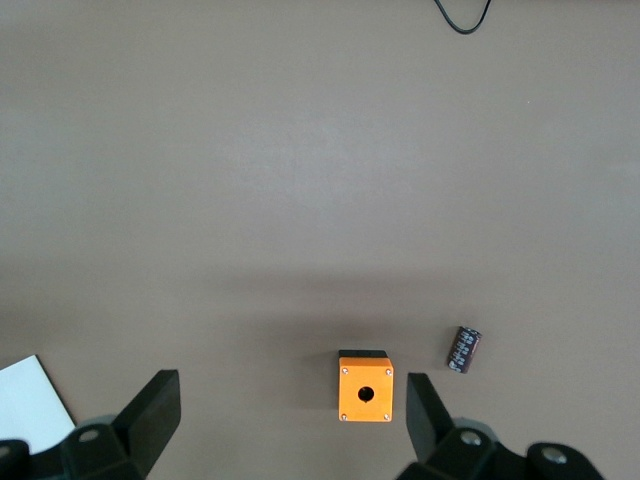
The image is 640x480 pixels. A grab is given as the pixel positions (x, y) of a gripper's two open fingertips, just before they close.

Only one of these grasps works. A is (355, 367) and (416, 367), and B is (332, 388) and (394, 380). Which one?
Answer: B

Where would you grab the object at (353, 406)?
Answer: [[332, 383], [394, 383]]

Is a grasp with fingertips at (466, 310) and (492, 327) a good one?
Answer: No

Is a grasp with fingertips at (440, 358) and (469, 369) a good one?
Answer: Yes

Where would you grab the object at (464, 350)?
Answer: [[452, 373], [469, 321]]

